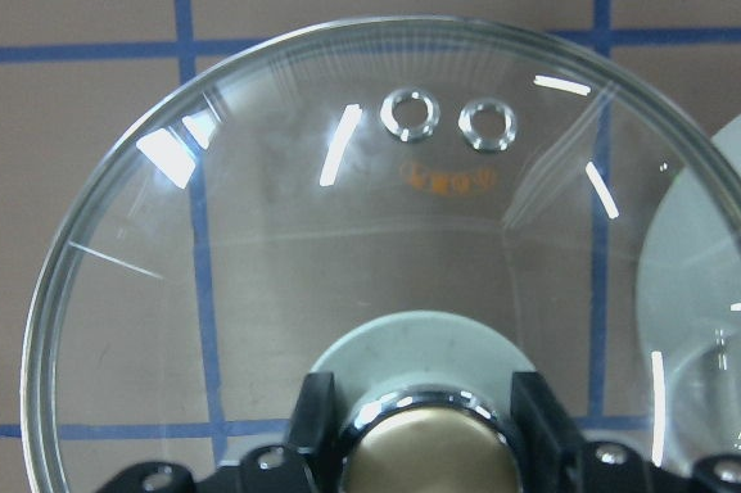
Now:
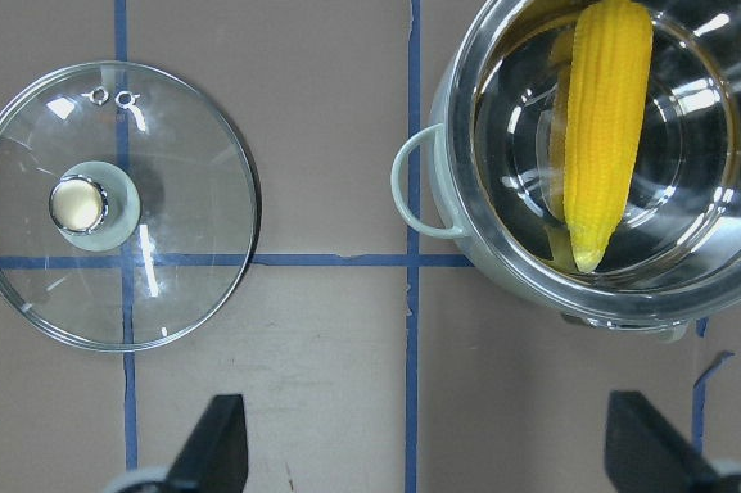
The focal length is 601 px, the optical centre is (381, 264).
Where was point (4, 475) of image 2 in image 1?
out of view
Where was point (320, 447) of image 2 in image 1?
out of view
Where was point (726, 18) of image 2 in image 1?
out of view
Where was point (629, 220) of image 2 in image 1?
out of view
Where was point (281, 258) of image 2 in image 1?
hidden
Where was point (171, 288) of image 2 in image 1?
hidden
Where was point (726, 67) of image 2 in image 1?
out of view
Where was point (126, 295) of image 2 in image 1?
hidden
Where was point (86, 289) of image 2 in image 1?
hidden
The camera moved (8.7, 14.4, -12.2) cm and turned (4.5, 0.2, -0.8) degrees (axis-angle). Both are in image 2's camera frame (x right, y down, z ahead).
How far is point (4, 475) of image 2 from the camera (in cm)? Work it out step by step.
Same point in image 1: out of view, so can't triangulate
Depth by eye ≈ 51.7 cm
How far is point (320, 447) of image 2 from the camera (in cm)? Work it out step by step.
Same point in image 1: out of view, so can't triangulate
Depth by eye ≈ 50.9 cm
